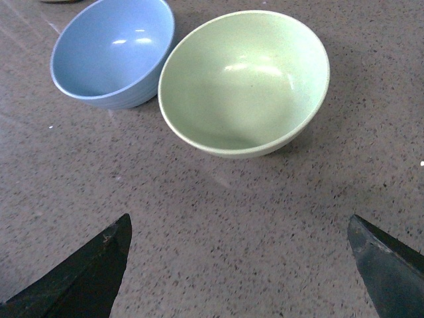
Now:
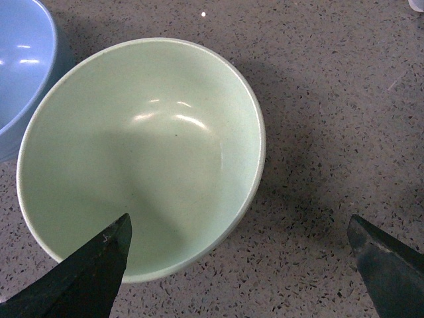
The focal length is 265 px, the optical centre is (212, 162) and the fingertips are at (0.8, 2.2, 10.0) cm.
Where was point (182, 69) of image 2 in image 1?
[263, 32]
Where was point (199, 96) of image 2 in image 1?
[276, 52]
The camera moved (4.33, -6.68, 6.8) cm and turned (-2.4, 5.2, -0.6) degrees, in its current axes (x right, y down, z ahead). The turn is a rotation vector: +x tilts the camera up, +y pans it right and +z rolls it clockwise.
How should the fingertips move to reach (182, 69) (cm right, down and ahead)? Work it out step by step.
Same point in image 1: (263, 32)
Lens distortion: small
With the camera's turn undone = (263, 32) rotated by (2.4, -5.2, 0.6) degrees = (241, 20)
Disparity in x = 241 − 182 = 59 px
Pixels from centre = 241 − 212 = 29 px
Depth = (focal length × move right − pixels from centre × move ahead) / disparity = (265 × 4.33 − 29 × 6.8) / 59 = (1147.45 − 197.2) / 59 = 950.25 / 59 = 16.1 cm
Right of the camera = (x − centre x) × depth / focal length = (182 − 212) × 16.1 / 265 = -1.8 cm
Down from the camera = (y − centre y) × depth / focal length = (69 − 162) × 16.1 / 265 = -5.7 cm
From the fingertips = (right, down, depth) − fingertips = (-1.8, -5.7, 16.1) − (0.8, 2.2, 10.0) = (-2.6, -7.9, 6.1) cm
Is that point where the fingertips would close? no
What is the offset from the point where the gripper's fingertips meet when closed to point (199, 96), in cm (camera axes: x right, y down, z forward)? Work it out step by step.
Same point in image 1: (276, 52)
Lens distortion: small
With the camera's turn undone = (276, 52) rotated by (2.4, -5.2, 0.6) degrees = (253, 41)
Disparity in y = 41 − 96 = -55 px
Pixels from centre = 41 − 162 = -121 px
Depth = (focal length × move down − pixels from centre × move ahead) / disparity = (265 × (-6.68) − (-121) × 6.8) / (-55) = (-1770.2 − (-822.8)) / (-55) = -947.4 / (-55) = 17.2 cm
Right of the camera = (x − centre x) × depth / focal length = (199 − 212) × 17.2 / 265 = -0.8 cm
Down from the camera = (y − centre y) × depth / focal length = (96 − 162) × 17.2 / 265 = -4.3 cm
From the fingertips = (right, down, depth) − fingertips = (-0.8, -4.3, 17.2) − (0.8, 2.2, 10.0) = (-1.6, -6.5, 7.2) cm
Is that point where the fingertips would close? no
